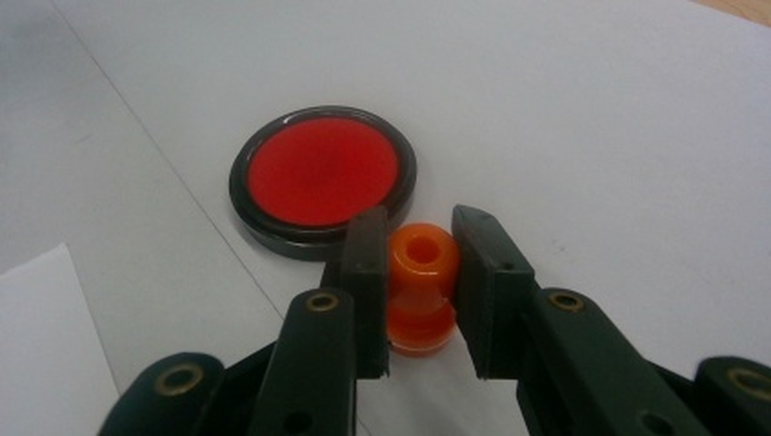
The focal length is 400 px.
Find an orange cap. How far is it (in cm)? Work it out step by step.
Pixel: (424, 258)
Edge pixels: (421, 355), (425, 224)
Span in pixels = √((425 - 421)² + (355 - 224)²) = 131 px
True span ≈ 3.4 cm
Depth = focal length × true span / span in pixels = 400 × 3.4 / 131 = 10.4 cm
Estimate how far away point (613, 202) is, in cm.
14.8
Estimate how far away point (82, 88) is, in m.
0.200
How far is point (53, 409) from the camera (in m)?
0.110
